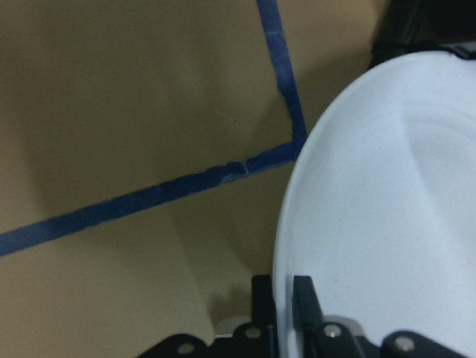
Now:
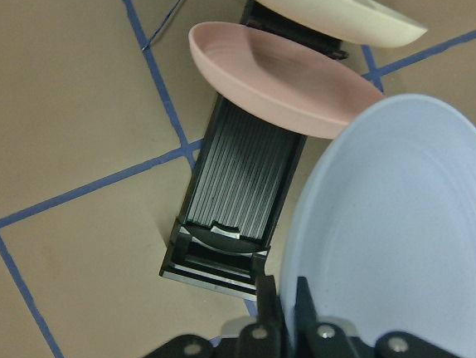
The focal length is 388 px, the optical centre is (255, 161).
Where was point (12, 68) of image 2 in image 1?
out of view
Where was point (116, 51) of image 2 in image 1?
out of view
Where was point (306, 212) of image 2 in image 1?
moved
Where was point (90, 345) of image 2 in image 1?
out of view
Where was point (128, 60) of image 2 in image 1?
out of view
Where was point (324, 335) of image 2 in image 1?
on the gripper
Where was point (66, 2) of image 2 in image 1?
out of view
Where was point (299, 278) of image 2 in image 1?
on the gripper
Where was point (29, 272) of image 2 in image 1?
out of view
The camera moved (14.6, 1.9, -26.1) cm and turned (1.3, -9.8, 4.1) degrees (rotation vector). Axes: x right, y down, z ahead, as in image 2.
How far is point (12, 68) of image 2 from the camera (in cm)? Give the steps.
Match in image 1: out of view, so can't triangulate
Depth by eye ≈ 42.9 cm
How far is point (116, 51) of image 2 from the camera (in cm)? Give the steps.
Match in image 1: out of view, so can't triangulate
Depth by eye ≈ 43.5 cm
